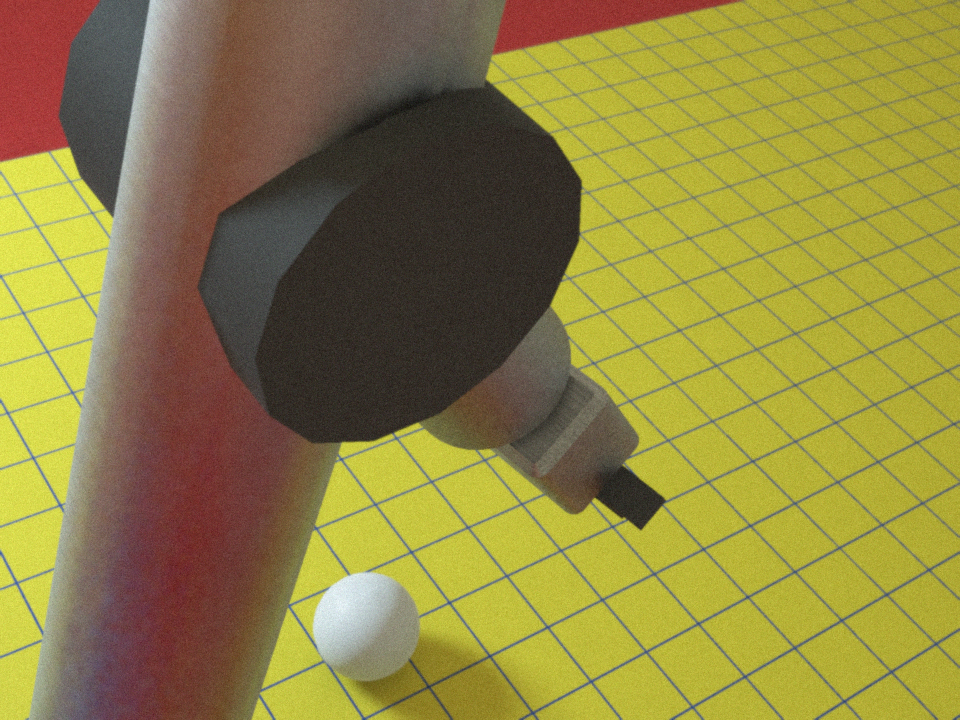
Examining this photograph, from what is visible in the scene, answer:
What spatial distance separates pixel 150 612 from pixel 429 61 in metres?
0.20

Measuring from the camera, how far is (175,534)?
398 millimetres

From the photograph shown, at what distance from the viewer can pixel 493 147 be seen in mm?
334

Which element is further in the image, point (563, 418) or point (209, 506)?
point (563, 418)

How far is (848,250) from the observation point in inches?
54.34

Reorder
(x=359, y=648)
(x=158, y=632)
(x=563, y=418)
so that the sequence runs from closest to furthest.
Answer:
(x=158, y=632) → (x=563, y=418) → (x=359, y=648)

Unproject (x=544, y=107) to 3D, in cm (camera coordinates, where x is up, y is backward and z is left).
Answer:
(28.2, -148.6, -7.2)

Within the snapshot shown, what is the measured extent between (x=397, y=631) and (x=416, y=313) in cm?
55.0

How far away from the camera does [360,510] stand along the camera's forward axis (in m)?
1.02

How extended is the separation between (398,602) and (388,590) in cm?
1.0

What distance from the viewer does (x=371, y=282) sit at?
33.9cm

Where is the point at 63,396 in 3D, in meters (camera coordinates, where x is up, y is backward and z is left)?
(-0.029, -1.056, 0.331)

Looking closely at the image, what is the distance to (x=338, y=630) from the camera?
87.0cm

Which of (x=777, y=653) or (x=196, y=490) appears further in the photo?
(x=777, y=653)

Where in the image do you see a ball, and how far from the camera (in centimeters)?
[366,626], 86.6 centimeters

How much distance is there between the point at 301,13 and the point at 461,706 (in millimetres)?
687

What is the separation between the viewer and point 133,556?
0.41 metres

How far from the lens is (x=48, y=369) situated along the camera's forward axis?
1075 mm
